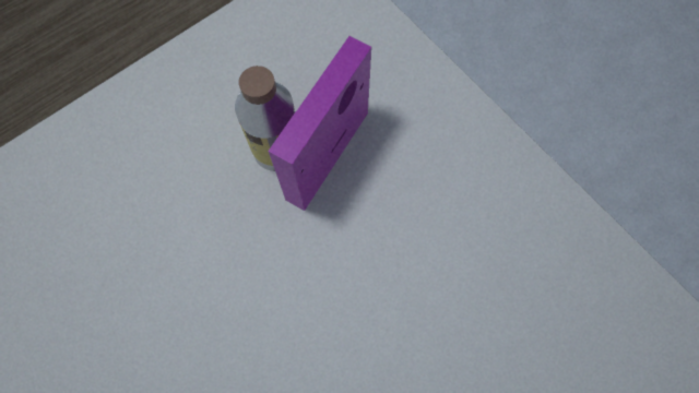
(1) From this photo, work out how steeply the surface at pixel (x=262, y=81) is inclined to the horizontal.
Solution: approx. 0 deg
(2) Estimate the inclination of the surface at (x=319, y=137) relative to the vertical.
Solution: approx. 0 deg
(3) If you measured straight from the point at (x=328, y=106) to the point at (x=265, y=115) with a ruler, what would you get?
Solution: approx. 5.7 cm
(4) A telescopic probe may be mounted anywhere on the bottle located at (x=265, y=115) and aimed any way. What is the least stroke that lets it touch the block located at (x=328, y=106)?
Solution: approx. 1.3 cm
